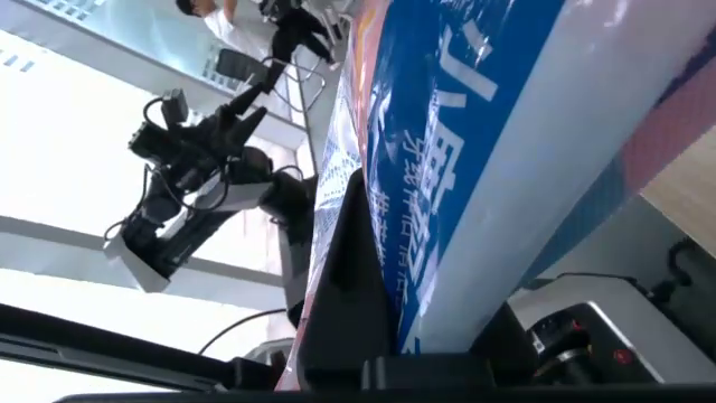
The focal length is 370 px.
[request] is pixel (675, 299) more distant from the lens than pixel (686, 180)
[A] No
[B] Yes
[reply] B
[request] Of the two, pixel (666, 252) and pixel (142, 349), which one is farther back?
[A] pixel (666, 252)
[B] pixel (142, 349)
[reply] A
[request] Am I right that pixel (687, 318) is closer to the camera than pixel (77, 256), or not?
[A] No
[B] Yes
[reply] B
[request] Tell me the distance from the viewpoint to pixel (140, 249).
[A] 48.6 centimeters
[B] 70.7 centimeters
[reply] B
[request] In three-dimensional space, how far apart are pixel (666, 252) and pixel (140, 249)?
[A] 178.7 centimeters
[B] 123.1 centimeters
[reply] B
